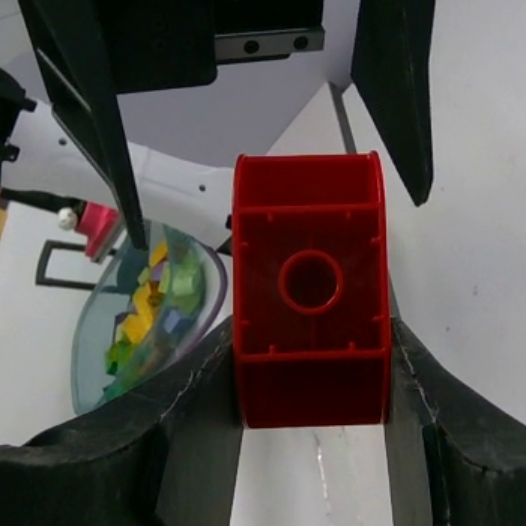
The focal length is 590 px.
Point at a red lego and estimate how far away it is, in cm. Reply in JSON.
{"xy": [311, 286], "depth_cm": 12.2}
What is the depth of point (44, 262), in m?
1.973
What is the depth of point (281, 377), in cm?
12.2
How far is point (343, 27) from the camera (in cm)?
76.5
